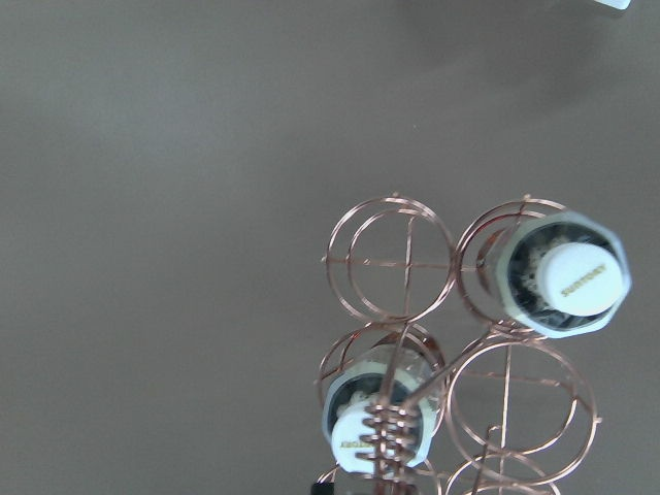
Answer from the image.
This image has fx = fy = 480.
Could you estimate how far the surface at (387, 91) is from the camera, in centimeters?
Around 54.2 cm
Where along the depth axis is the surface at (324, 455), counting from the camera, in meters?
Around 0.527 m
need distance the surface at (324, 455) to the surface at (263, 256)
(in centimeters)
Around 23.3 cm
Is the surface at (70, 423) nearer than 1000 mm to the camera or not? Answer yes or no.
Yes
